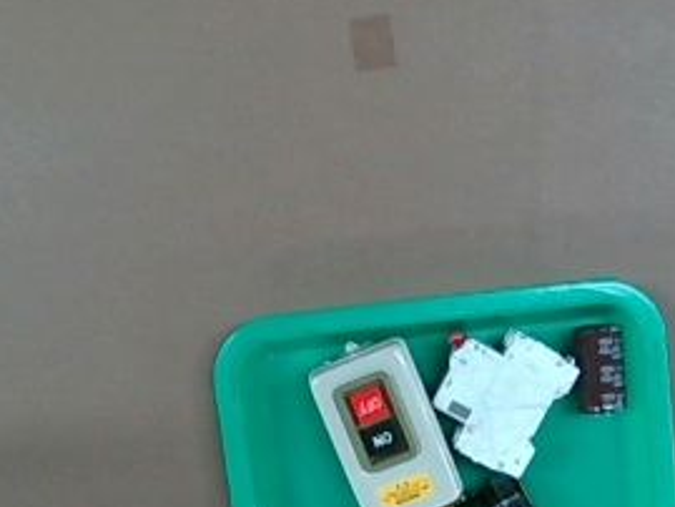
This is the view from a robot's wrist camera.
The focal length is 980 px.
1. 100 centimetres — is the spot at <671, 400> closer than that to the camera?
yep
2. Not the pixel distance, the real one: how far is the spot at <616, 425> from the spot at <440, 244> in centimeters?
15
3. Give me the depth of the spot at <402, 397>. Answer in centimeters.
54
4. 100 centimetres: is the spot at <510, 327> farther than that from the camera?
nope
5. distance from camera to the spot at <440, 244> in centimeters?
58
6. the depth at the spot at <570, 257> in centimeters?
58
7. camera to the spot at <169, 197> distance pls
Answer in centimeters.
59
